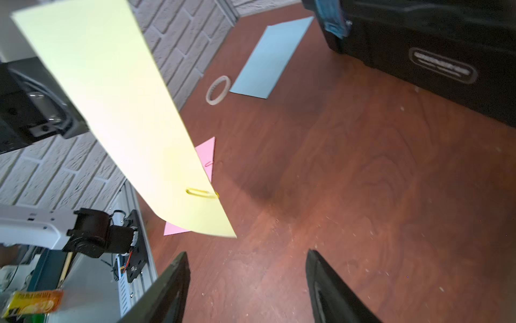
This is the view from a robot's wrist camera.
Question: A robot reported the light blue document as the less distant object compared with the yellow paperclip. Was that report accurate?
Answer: no

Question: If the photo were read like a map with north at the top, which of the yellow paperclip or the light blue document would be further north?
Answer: the light blue document

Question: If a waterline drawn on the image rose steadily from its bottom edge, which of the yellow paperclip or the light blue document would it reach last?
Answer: the light blue document

